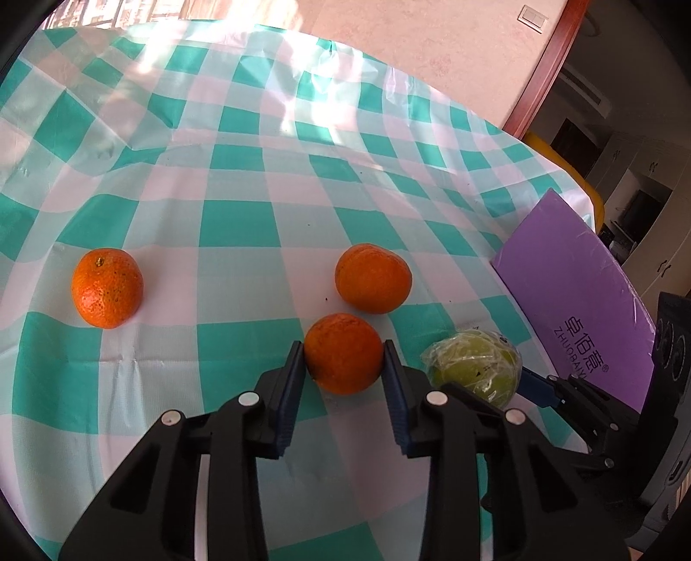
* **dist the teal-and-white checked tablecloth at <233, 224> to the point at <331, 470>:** 16.7cm
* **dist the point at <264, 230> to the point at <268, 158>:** 12.9cm
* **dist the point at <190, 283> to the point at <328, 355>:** 9.1cm
